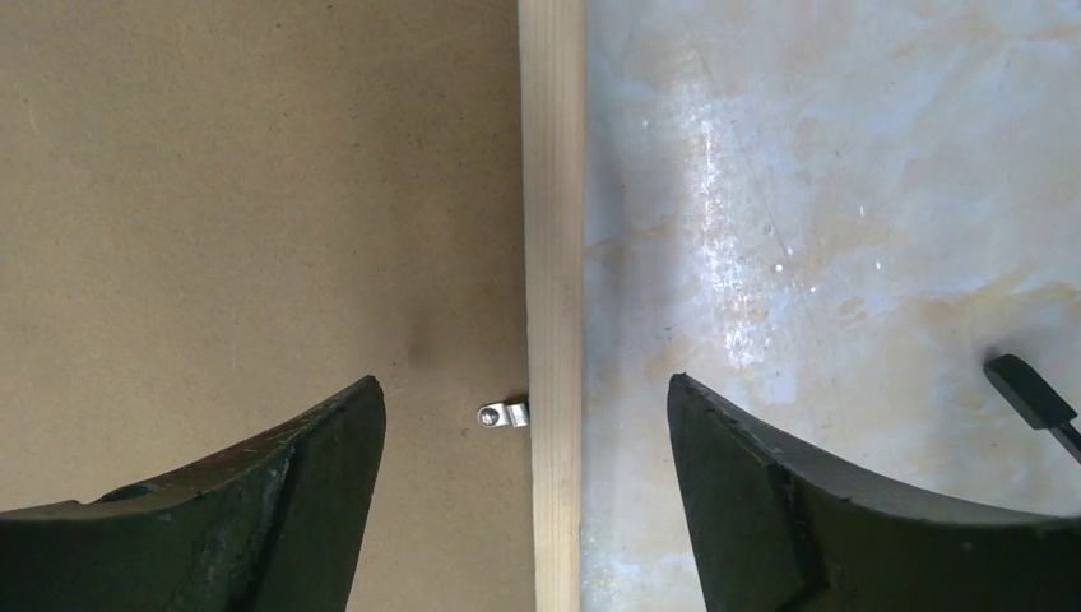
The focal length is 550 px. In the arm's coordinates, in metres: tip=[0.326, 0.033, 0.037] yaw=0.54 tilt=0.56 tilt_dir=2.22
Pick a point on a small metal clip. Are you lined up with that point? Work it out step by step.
Small metal clip: at (497, 415)
Spot straight below the gripper: (528, 373)
Offset right in the picture ≈ -0.010 m
Offset up in the picture ≈ -0.019 m
Picture right, in the arm's axes = (cos(yaw), sin(yaw)) = (cos(0.54), sin(0.54)) = (0.858, 0.514)
Picture up, in the arm's axes = (-sin(yaw), cos(yaw)) = (-0.514, 0.858)
Move = offset right * picture right + offset up * picture up = -0.010 * (0.858, 0.514) + (-0.019) * (-0.514, 0.858) = (0.001, -0.021) m
Goal = tip + move = (0.326, 0.033) + (0.001, -0.021) = (0.327, 0.012) m
Length of the move = sqrt(0.001^2 + (-0.021)^2) = 0.021 m
Lined up (within 0.02 m)? 0.021 >= 0.02, so no
